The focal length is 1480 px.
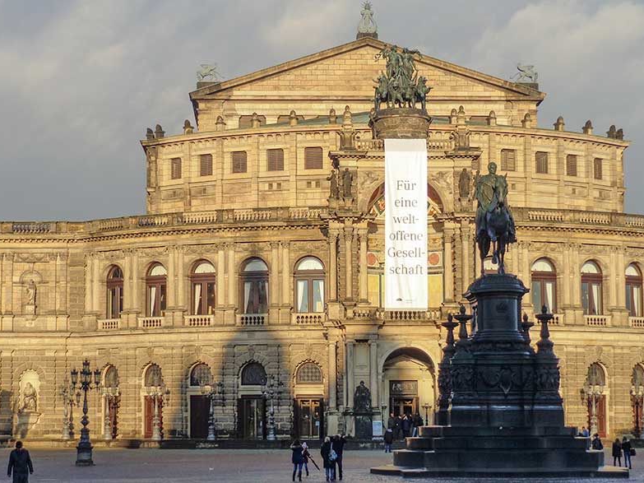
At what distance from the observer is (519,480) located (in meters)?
45.2

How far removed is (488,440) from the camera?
4779 cm

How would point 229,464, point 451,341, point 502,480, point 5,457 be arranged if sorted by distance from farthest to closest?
point 5,457, point 229,464, point 451,341, point 502,480

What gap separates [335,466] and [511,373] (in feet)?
27.3

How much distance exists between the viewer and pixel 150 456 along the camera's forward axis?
78175 millimetres

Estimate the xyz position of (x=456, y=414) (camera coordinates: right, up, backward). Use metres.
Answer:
(4.40, -5.67, -48.51)

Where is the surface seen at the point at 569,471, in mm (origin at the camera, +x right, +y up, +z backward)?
(7900, -7323, -47136)

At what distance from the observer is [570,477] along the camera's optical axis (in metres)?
46.9

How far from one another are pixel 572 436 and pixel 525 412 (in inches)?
66.6

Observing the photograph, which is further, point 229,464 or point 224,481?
point 229,464

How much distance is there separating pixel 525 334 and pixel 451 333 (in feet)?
17.0

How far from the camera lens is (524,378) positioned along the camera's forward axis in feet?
159

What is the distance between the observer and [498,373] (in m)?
48.5

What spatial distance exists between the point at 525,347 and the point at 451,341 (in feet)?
17.2

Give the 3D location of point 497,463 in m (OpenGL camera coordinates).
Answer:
(5.59, -7.09, -47.13)

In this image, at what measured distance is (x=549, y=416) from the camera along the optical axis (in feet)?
158

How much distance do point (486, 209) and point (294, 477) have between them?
1167cm

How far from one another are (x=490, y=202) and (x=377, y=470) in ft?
33.9

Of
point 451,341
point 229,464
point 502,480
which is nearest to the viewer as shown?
point 502,480

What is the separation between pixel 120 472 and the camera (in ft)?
201

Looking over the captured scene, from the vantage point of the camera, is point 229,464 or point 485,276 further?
point 229,464

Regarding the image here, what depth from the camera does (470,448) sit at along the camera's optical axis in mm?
47788

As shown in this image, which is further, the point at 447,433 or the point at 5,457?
the point at 5,457
